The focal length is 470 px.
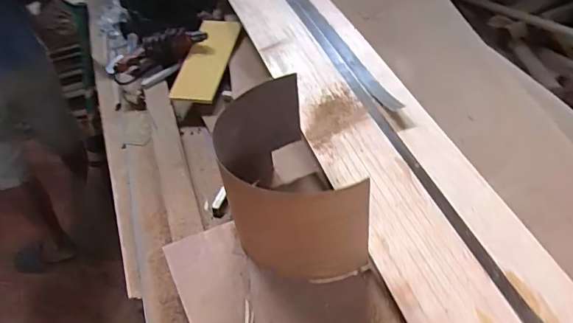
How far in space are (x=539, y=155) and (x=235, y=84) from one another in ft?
2.476

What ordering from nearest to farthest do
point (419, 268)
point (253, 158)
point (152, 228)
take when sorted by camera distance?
point (419, 268), point (253, 158), point (152, 228)

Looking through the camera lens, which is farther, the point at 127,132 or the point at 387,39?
the point at 387,39

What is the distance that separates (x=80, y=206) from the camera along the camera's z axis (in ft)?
6.477

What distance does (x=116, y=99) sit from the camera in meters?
1.358

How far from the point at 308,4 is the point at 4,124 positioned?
1032mm

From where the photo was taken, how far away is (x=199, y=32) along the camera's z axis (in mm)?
1347

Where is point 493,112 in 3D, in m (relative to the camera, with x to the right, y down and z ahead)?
(0.462, -0.109, 1.043)

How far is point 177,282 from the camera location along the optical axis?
2.667 feet

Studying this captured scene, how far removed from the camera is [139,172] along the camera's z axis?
1167 mm

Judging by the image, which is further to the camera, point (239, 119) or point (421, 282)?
point (239, 119)

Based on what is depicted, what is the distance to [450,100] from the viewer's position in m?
1.179

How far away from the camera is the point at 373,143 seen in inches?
39.70

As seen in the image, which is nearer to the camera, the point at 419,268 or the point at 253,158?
the point at 419,268

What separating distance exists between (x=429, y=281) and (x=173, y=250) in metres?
0.458

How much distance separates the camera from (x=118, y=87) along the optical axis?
1332mm

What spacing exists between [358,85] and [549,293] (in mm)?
569

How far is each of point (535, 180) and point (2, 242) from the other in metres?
2.018

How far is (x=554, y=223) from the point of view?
2.795 ft

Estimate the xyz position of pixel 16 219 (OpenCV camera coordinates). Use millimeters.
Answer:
(-1164, 249, 2019)

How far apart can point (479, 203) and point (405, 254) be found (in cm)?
16.8

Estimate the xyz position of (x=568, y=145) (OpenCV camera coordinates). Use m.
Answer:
(0.570, -0.032, 0.946)

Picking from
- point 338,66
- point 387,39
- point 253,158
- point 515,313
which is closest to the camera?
point 515,313
